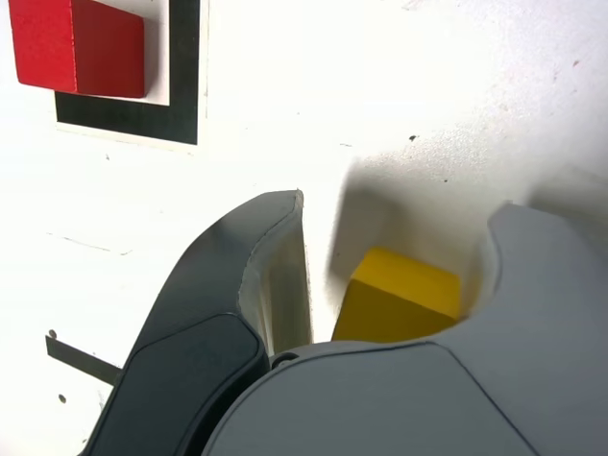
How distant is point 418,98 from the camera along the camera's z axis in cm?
14.9

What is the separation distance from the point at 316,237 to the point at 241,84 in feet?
0.267

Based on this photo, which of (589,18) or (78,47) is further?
(78,47)

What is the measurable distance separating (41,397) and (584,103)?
43.0 cm

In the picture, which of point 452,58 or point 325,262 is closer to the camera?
point 452,58

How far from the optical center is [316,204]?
0.178m

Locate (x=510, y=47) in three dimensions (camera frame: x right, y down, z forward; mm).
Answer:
(74, -64, 134)

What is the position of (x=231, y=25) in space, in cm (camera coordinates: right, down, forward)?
(-3.3, -9.3, 17.1)

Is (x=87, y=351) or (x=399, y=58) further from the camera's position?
(x=87, y=351)

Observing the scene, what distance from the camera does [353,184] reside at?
16.8 centimetres

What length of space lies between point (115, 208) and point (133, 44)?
97 mm

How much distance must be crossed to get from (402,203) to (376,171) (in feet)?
0.058

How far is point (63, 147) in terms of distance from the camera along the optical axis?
23.4 cm

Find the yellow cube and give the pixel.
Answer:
(396,307)

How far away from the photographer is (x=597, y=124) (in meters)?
0.130

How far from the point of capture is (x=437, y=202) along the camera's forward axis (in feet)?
0.514

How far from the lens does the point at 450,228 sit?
157 mm

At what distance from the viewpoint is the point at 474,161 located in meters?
0.148
